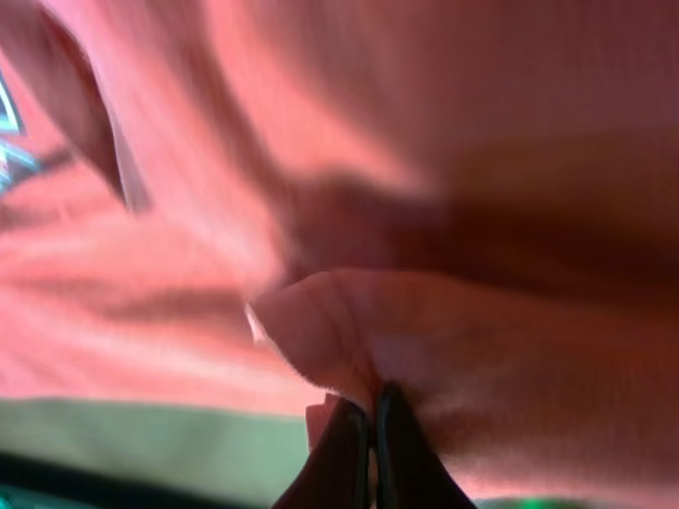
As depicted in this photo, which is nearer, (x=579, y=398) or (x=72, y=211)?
(x=579, y=398)

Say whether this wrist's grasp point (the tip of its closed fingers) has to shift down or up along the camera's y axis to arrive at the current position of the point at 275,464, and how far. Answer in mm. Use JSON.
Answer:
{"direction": "down", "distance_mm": 68}

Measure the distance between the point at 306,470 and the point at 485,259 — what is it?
2.79 inches

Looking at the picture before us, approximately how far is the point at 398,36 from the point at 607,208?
2.31 inches

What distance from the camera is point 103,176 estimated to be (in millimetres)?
133

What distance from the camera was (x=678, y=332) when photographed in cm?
9.7

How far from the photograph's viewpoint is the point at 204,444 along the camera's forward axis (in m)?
0.237

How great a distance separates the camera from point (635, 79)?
0.083 m

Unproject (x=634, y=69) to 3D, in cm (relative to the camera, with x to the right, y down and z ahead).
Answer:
(5.6, -3.5, 8.2)

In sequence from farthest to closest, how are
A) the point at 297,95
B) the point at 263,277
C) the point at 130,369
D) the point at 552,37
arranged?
the point at 130,369
the point at 263,277
the point at 297,95
the point at 552,37

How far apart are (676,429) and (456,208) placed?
0.069m

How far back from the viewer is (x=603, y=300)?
104 mm

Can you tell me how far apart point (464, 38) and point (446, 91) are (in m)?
0.011

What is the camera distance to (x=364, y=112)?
0.338ft

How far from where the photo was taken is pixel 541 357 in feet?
0.337

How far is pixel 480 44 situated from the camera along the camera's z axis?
90mm

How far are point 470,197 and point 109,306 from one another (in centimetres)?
14.3

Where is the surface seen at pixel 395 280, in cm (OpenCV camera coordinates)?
(1.4, 0.7, 11.4)

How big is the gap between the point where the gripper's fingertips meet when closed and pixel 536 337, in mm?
43

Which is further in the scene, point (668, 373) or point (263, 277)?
point (263, 277)

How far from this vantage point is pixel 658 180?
90 millimetres

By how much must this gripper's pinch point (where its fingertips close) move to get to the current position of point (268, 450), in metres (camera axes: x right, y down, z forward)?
(-0.040, 0.059, 0.126)

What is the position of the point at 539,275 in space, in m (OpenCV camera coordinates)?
(0.049, 0.005, 0.109)

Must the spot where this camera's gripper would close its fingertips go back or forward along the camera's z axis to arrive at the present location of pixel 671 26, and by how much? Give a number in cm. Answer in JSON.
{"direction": "back", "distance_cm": 1.7}

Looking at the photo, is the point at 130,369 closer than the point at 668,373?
No

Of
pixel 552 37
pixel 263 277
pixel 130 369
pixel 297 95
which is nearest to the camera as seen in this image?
pixel 552 37

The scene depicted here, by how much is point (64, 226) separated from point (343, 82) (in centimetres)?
11.2
